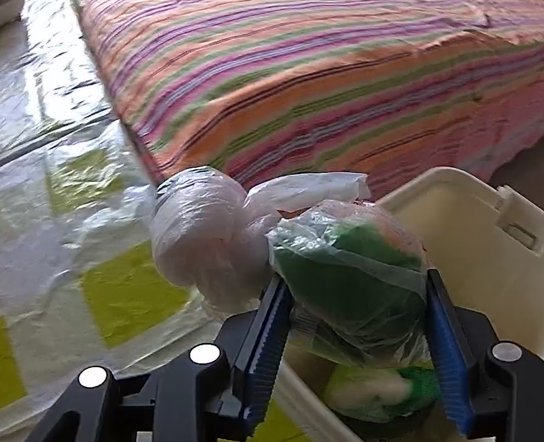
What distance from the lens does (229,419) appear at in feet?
0.22

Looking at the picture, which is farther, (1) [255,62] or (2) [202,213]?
(1) [255,62]

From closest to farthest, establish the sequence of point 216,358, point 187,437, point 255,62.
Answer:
1. point 187,437
2. point 216,358
3. point 255,62

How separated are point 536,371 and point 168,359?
164mm

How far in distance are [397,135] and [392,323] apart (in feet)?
1.44

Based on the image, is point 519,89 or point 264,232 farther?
point 519,89

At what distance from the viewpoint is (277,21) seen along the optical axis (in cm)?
48.0

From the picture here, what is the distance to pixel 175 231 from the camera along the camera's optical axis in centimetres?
12.9

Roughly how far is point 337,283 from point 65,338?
0.534 ft

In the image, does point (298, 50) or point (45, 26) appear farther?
point (45, 26)

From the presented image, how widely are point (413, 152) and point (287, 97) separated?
259mm

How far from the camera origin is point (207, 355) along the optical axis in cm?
7.9

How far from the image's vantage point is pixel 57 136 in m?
0.31

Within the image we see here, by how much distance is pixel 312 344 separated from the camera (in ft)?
0.38

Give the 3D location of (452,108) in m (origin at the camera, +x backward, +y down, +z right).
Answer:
(-0.532, -0.174, 0.276)

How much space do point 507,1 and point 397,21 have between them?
0.76m

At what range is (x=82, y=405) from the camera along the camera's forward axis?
64mm

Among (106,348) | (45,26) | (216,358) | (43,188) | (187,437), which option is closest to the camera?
(187,437)

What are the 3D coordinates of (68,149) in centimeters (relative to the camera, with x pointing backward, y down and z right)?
(-29.4, -5.5, -17.8)

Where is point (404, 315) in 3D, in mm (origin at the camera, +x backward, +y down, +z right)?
(-100, 27, 36)

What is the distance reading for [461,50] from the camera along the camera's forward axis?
0.51 metres

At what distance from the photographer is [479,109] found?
1.899 feet

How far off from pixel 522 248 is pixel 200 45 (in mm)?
408
